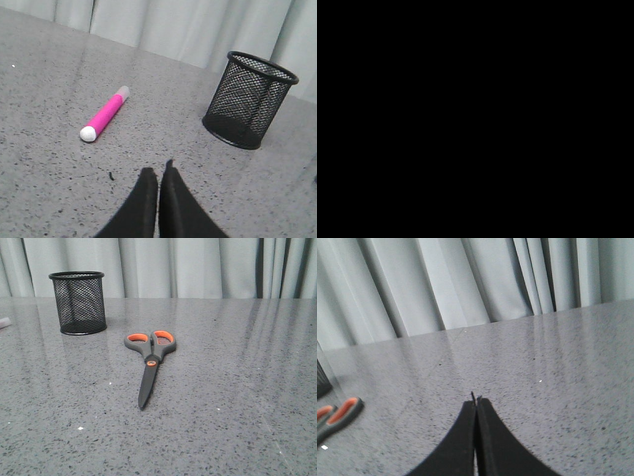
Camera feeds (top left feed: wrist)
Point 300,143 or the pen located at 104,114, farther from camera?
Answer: point 300,143
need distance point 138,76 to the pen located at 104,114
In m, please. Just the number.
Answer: 0.189
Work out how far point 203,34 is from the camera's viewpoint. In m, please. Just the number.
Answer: 0.627
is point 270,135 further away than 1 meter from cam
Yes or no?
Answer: No.
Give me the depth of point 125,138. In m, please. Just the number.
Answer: 0.309
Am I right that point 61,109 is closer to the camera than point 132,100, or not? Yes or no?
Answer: Yes.
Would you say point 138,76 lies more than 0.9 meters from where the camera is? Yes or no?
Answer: No.
